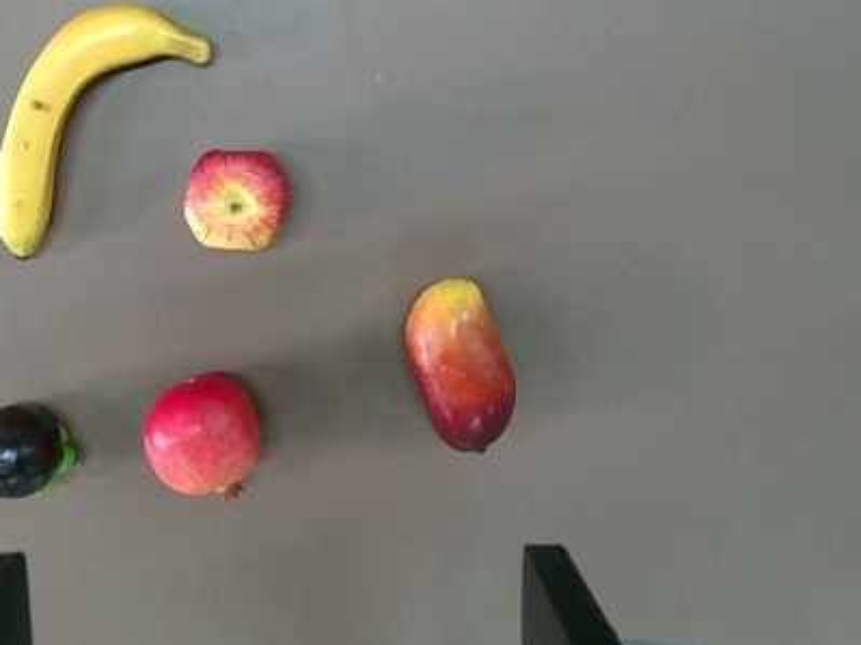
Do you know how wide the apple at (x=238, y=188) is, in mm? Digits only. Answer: 64
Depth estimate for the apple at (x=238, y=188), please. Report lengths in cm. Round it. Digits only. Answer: 51
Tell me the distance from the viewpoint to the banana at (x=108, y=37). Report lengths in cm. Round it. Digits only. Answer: 52
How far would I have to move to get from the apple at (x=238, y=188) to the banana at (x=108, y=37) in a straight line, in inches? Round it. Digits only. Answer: 5
